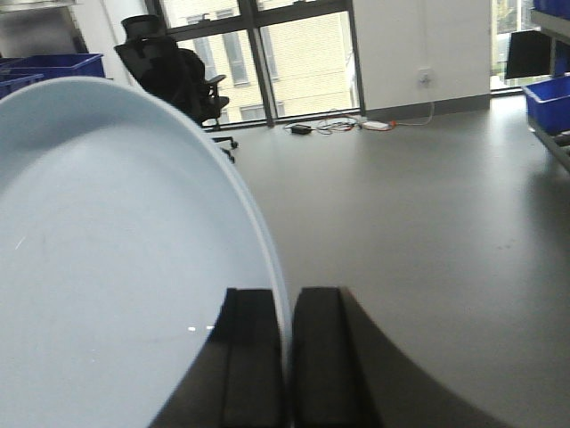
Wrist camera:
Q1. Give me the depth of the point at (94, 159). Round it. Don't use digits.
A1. seventeen centimetres

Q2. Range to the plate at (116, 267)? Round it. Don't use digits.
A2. sixteen centimetres

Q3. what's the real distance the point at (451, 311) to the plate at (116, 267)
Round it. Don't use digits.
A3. one hundred fifty-eight centimetres

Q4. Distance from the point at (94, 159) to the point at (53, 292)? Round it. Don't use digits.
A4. five centimetres

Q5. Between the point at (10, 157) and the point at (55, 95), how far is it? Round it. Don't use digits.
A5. three centimetres

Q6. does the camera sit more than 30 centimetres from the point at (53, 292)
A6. nope

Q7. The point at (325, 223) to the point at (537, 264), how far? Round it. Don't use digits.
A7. ninety-six centimetres

